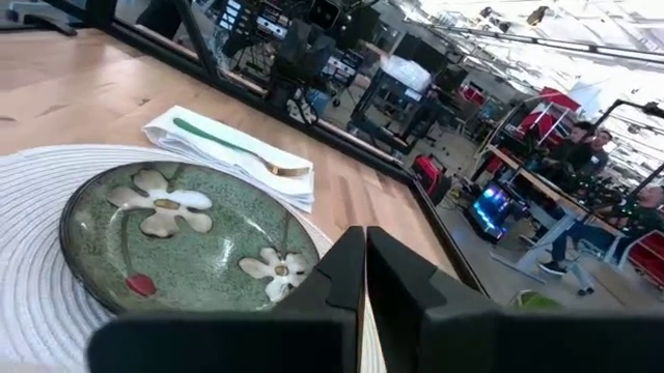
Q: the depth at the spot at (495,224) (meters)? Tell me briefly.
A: The spot at (495,224) has a depth from the camera of 3.737 m.
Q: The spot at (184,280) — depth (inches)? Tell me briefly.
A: The depth of the spot at (184,280) is 10.0 in.
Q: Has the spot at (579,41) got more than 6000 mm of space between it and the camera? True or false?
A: False.
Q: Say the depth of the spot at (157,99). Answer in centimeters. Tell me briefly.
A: The camera sees the spot at (157,99) at a depth of 51.5 cm.
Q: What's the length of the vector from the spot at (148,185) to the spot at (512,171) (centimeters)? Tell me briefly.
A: The 3D distance between the spot at (148,185) and the spot at (512,171) comes to 417.0 cm.
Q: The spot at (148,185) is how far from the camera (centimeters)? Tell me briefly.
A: The estimated depth of the spot at (148,185) from the camera is 31.3 cm.
